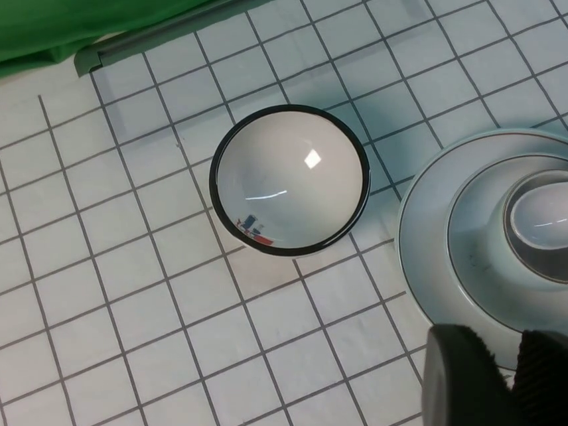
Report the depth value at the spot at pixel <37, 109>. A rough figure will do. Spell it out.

Twenty inches

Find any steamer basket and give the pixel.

Not found

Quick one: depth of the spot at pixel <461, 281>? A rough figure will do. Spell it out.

Fifteen inches

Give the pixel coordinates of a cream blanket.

Cream blanket not found

